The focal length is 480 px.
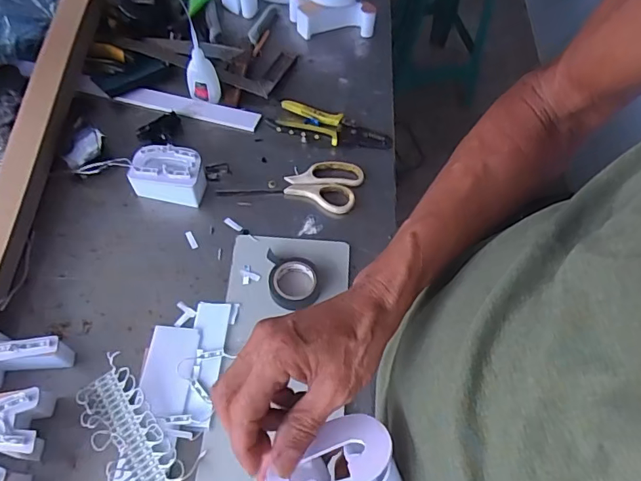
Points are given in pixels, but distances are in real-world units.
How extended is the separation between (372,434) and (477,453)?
2.86 inches

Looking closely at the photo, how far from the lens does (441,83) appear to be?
71.90 inches

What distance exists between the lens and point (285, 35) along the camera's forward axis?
834 millimetres

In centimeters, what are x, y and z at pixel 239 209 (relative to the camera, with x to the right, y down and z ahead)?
(-10.4, -3.9, 61.2)

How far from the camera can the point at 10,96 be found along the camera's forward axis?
653mm

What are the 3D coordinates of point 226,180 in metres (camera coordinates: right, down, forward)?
(-0.124, -0.078, 0.630)

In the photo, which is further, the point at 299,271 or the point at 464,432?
the point at 299,271

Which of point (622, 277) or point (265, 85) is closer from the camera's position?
point (622, 277)

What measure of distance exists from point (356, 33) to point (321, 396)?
0.677 meters

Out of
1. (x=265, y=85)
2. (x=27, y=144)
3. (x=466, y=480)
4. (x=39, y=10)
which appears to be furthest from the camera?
(x=39, y=10)

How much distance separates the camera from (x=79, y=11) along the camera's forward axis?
0.699m

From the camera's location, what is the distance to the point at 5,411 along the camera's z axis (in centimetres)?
43.3

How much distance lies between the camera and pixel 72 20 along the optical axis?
2.282 ft

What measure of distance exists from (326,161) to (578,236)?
0.404 m

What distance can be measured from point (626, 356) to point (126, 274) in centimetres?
49.8

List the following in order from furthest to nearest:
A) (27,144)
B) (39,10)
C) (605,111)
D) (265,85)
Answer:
(39,10)
(265,85)
(27,144)
(605,111)

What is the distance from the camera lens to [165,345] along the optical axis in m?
0.510

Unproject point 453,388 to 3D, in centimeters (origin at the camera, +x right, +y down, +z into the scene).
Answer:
(7.7, 8.6, 27.3)

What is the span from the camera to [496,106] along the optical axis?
382 millimetres

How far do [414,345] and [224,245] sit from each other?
1.039 ft

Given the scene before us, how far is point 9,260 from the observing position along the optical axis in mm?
542

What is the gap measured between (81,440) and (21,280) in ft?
0.642

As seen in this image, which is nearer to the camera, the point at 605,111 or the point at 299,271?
the point at 605,111
